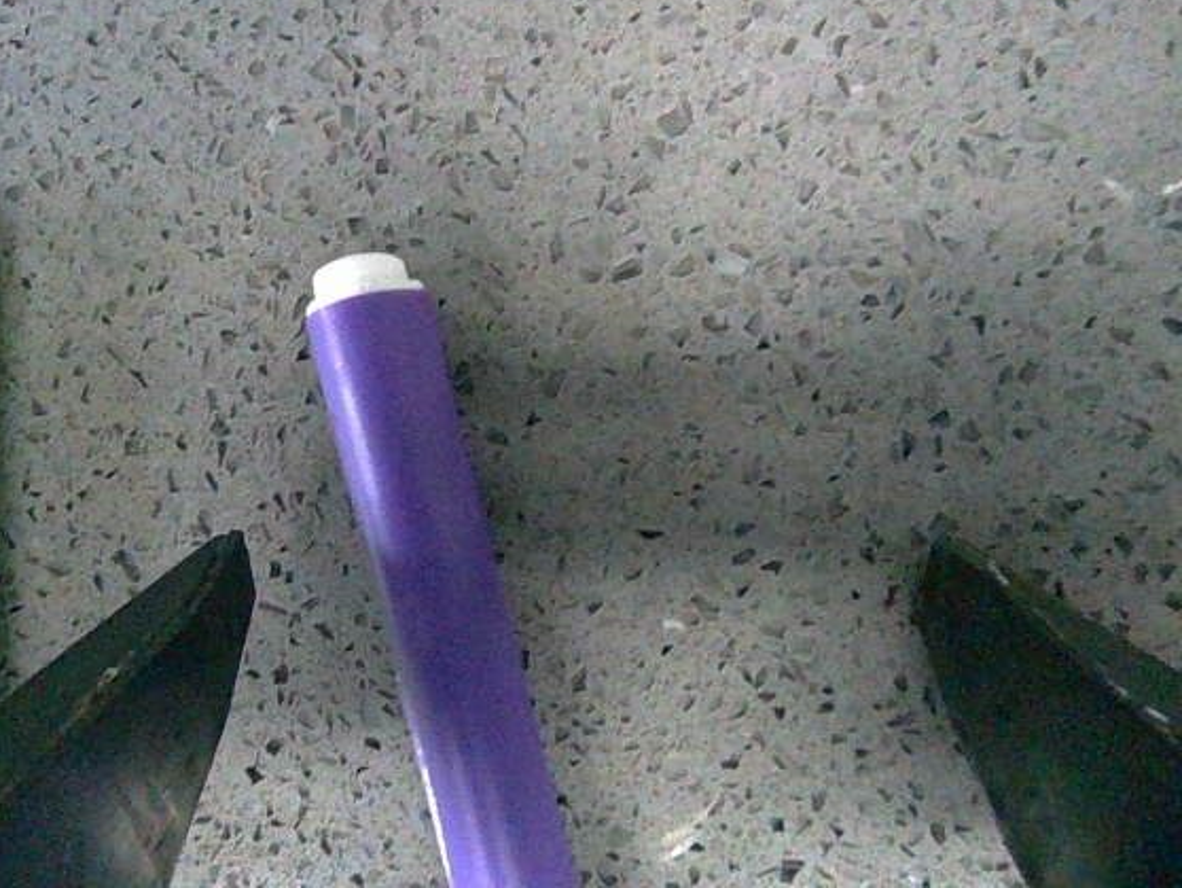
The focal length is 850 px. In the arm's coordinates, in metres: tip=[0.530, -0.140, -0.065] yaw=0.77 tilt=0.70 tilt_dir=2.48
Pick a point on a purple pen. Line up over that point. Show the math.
Purple pen: at (369, 316)
Spot straight below the gripper: (577, 569)
Error right in the picture ≈ -0.024 m
Error up in the picture ≈ 0.027 m
Picture right, in the arm's axes = (cos(yaw), sin(yaw)) = (cos(0.77), sin(0.77)) = (0.718, 0.696)
Picture up, in the arm's axes = (-sin(yaw), cos(yaw)) = (-0.696, 0.718)
Move = error right · picture right + error up · picture up = -0.024 · (0.718, 0.696) + 0.027 · (-0.696, 0.718) = (-0.036, 0.003) m
Goal = tip + move = (0.530, -0.140) + (-0.036, 0.003) = (0.494, -0.137) m
Distance to move = √((-0.036)² + 0.003²) = 0.036 m
Lined up already (within 0.02 m)? 0.036 ≥ 0.02, so no
